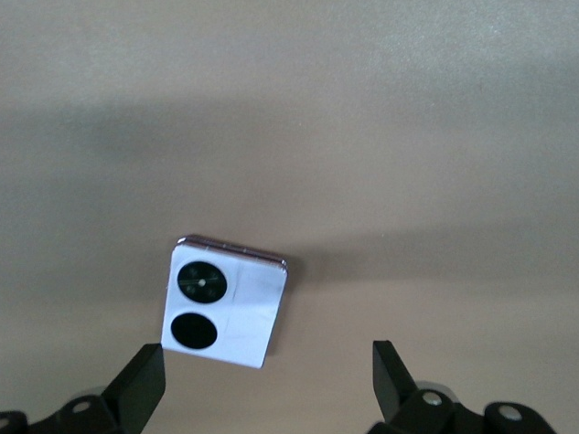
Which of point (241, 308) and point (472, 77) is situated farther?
point (241, 308)

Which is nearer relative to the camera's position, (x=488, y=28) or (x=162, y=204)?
(x=488, y=28)

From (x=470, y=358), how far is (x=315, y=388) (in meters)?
0.119

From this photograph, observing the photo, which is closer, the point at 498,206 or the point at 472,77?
the point at 472,77

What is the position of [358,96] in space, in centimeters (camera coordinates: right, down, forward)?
(3.8, -6.8, 19.7)

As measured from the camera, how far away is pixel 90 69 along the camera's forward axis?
19.7cm

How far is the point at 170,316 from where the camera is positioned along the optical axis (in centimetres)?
23.3

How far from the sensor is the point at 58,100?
203 mm

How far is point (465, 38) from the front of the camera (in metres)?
0.185

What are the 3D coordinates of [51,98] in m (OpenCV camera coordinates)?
(-0.137, -0.068, 0.203)

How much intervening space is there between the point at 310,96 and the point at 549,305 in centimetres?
21.5

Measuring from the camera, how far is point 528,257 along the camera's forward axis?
22.7cm

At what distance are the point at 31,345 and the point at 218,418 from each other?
15.6cm

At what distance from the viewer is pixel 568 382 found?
262 mm

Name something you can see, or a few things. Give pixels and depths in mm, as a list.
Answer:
- phone (224, 302): 228 mm

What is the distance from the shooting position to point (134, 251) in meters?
0.239

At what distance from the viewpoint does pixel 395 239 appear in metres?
0.227

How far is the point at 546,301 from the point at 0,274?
380 millimetres
